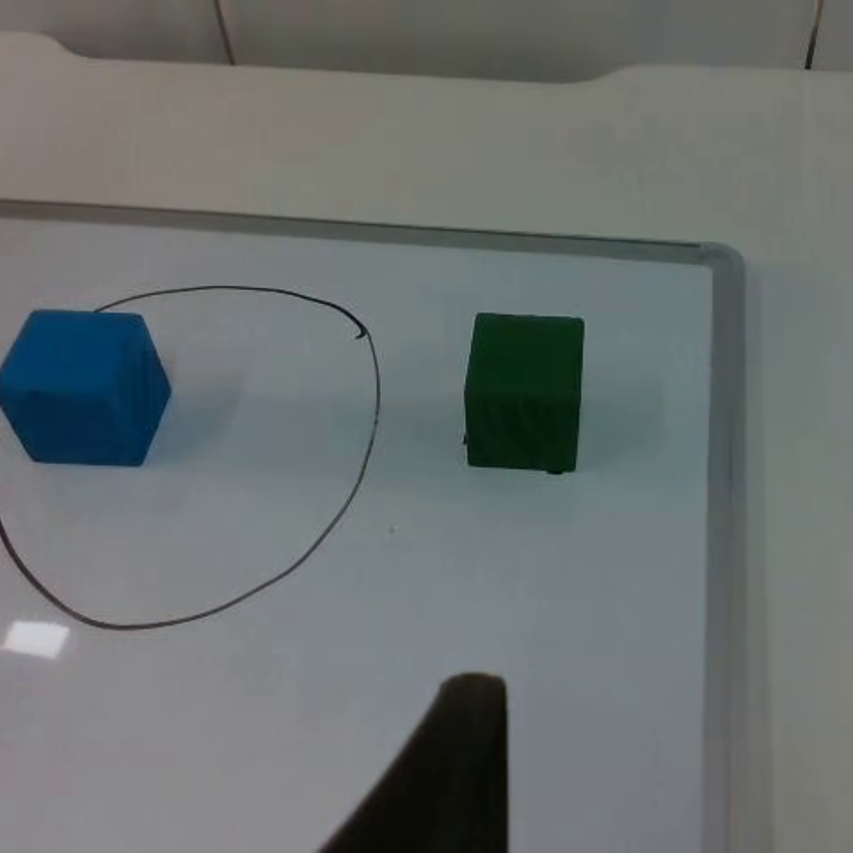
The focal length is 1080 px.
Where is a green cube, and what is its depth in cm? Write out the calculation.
Pixel: (526, 359)
Edge pixels: (518, 468), (526, 317)
Size in pixels = √((526 - 518)² + (468 - 317)²) = 151 px
Actual size ≈ 6.7 cm
Distance from the camera = focal length · actual size / size in pixels = 1080 · 6.7 / 151 = 47.9 cm
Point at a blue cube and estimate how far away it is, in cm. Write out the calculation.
Pixel: (80, 386)
Edge pixels: (80, 311), (80, 462)
Size in pixels = 462 - 311 = 151 px
Actual size ≈ 6.6 cm
Distance from the camera = focal length · actual size / size in pixels = 1080 · 6.6 / 151 = 47.2 cm
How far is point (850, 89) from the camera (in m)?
0.707
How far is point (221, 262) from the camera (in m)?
0.585
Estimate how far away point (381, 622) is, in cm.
43.3
